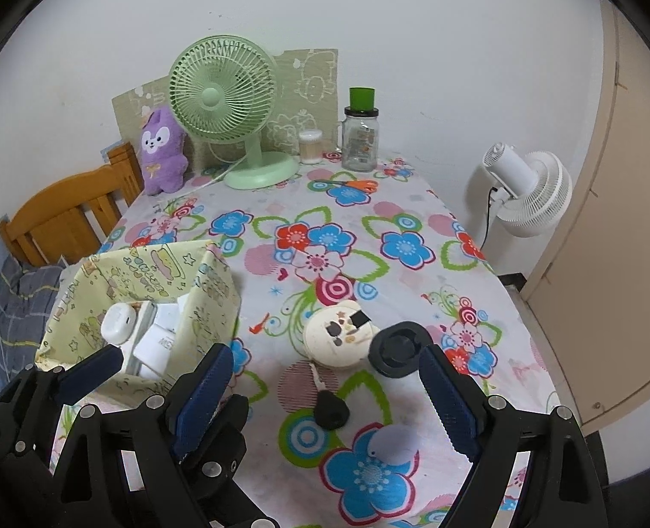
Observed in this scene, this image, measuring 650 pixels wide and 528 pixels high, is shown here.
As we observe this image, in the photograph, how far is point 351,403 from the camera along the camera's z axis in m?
0.217

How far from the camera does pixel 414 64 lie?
494 millimetres

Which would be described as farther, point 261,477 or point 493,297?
point 493,297

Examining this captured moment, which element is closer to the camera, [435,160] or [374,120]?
[374,120]

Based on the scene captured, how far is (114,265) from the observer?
243 mm

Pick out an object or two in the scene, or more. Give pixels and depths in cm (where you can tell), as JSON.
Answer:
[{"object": "pale lavender oval tag", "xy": [394, 443], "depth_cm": 18.0}, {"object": "flowered tablecloth", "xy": [413, 206], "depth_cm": 45.1}, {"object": "black ring mount", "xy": [398, 349]}, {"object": "black key fob", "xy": [332, 411], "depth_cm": 20.8}, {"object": "cream round case", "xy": [336, 338], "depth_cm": 25.9}]

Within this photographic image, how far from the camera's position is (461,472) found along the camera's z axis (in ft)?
0.510

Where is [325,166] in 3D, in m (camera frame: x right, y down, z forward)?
(0.000, -0.223, 0.577)

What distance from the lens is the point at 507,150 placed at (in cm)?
51.8

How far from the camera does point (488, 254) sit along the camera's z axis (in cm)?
101.4

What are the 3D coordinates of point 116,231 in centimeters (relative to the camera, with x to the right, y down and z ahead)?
(-46.0, -7.8, 44.6)

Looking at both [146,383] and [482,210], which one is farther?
[482,210]

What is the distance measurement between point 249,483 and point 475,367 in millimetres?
248

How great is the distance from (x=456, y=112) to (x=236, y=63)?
23.29 inches

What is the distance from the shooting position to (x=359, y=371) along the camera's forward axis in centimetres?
24.1

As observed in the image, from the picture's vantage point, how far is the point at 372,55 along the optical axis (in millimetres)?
481

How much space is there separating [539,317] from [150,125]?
1.762 meters

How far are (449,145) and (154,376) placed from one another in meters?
0.847
